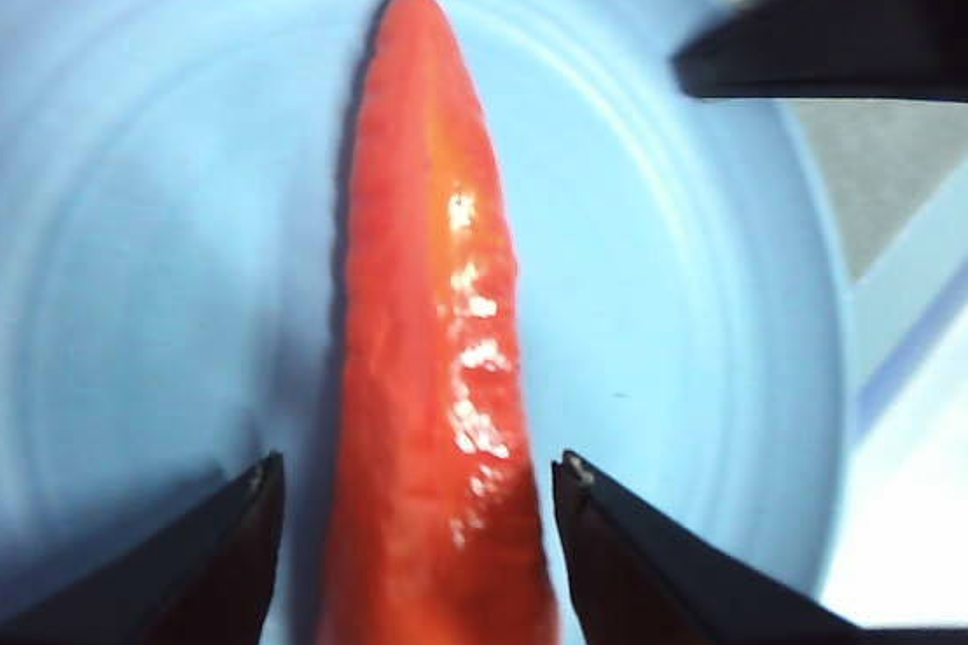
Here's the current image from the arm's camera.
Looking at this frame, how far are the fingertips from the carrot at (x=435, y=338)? 25 mm in a straight line.
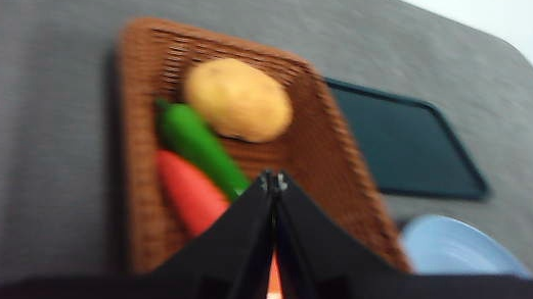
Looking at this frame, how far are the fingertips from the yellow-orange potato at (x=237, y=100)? 235 mm in a straight line.
